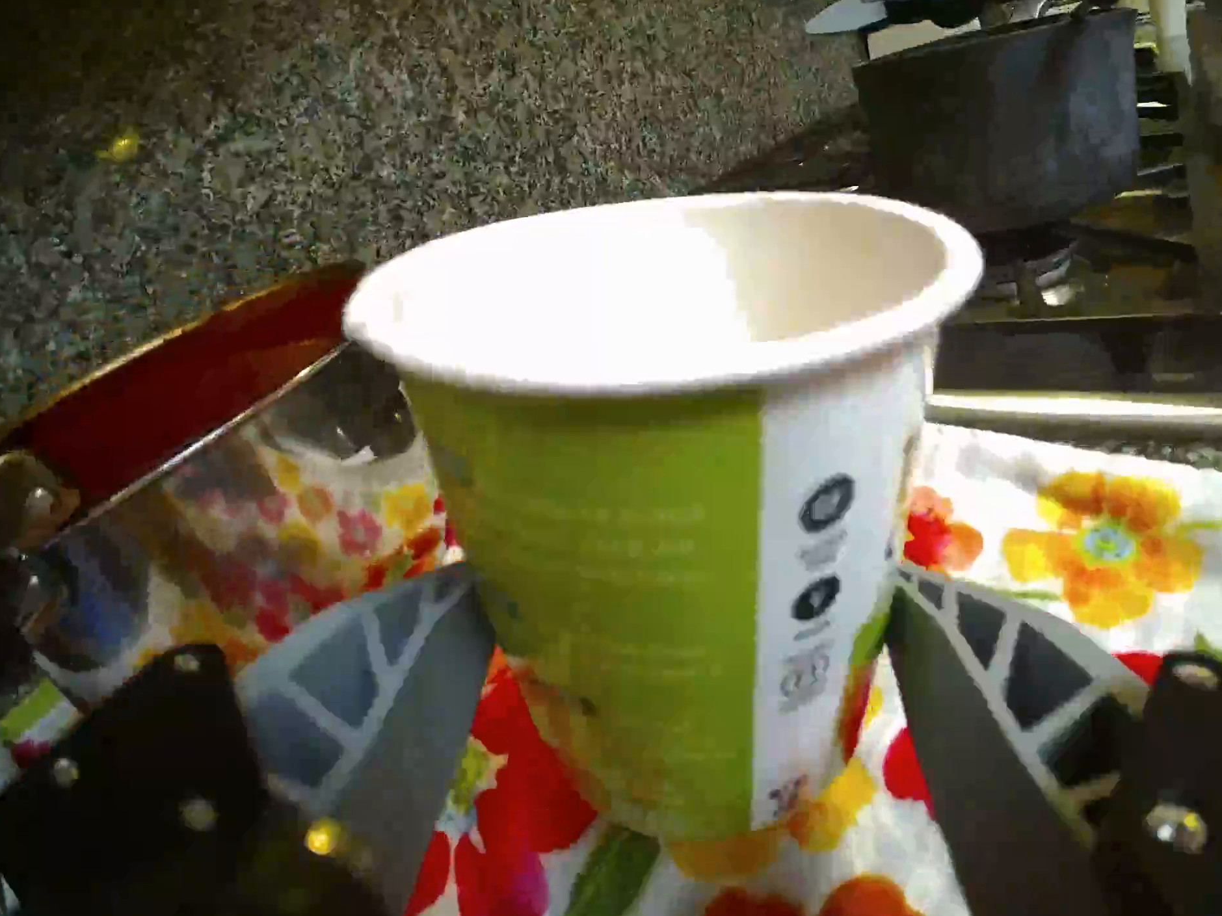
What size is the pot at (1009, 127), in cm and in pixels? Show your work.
Physical size ≈ 13.3 cm
Edge pixels: (872, 150), (1136, 103)
Size in pixels = √((1136 − 872)² + (150 − 103)²) = 268 px
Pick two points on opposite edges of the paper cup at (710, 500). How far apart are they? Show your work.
Physical size ≈ 6.1 cm
Edge pixels: (420, 423), (894, 550)
Size in pixels = √((894 − 420)² + (550 − 423)²) = 491 px
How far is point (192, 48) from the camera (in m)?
0.366
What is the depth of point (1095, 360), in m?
0.235
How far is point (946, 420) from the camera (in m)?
0.242
